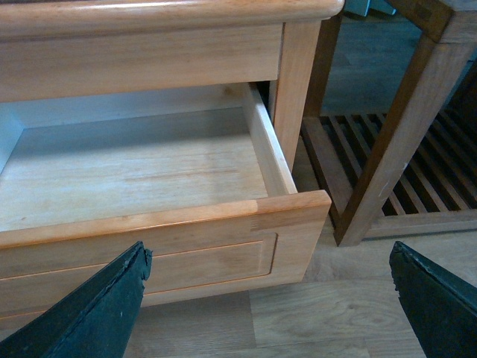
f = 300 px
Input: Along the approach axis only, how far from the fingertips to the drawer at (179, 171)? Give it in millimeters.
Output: 270 millimeters
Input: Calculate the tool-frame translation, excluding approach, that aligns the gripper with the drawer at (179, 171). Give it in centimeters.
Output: Left 8.6 centimeters, then down 11.3 centimeters
